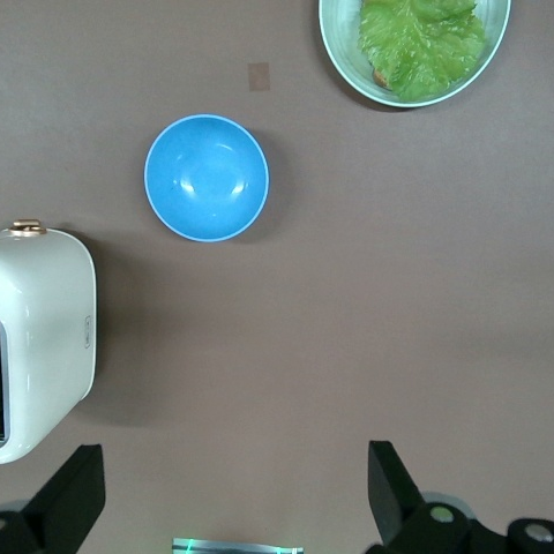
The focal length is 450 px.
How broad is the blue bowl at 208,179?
135 millimeters
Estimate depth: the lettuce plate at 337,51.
481 millimeters
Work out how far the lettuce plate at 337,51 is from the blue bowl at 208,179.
199 millimeters
